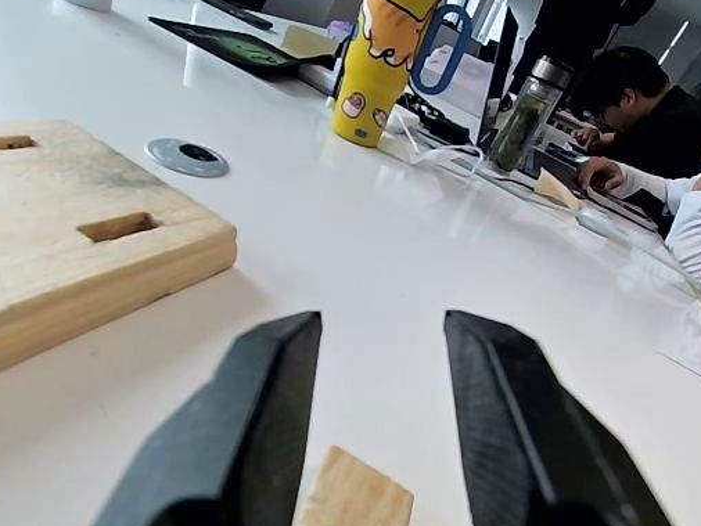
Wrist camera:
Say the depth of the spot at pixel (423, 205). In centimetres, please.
46 cm.
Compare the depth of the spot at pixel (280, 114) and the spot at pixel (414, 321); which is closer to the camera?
The spot at pixel (414, 321).
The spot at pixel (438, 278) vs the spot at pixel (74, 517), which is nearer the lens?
The spot at pixel (74, 517).
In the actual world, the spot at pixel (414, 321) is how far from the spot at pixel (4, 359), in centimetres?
20 cm.
